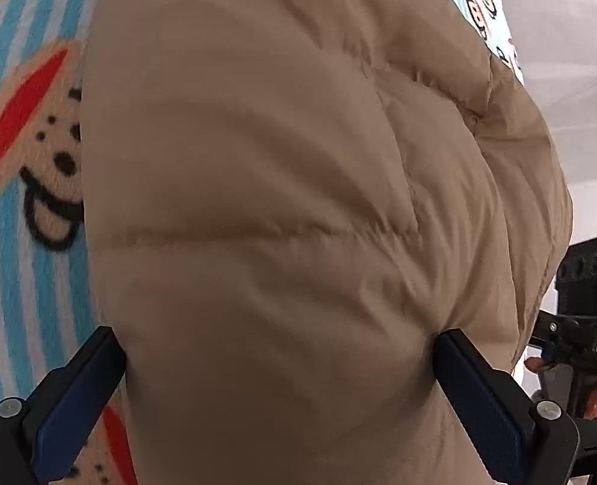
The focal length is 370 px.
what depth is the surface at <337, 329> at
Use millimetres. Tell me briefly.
The surface at <337, 329> lies at roughly 88 millimeters from the camera.
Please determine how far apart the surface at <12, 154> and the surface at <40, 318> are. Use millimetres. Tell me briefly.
The real-world distance between the surface at <12, 154> and the surface at <40, 318> is approximately 68 millimeters.
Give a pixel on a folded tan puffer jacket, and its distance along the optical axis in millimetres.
<274, 114>, 84 millimeters
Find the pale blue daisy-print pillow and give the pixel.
I don't see any pale blue daisy-print pillow in this image.
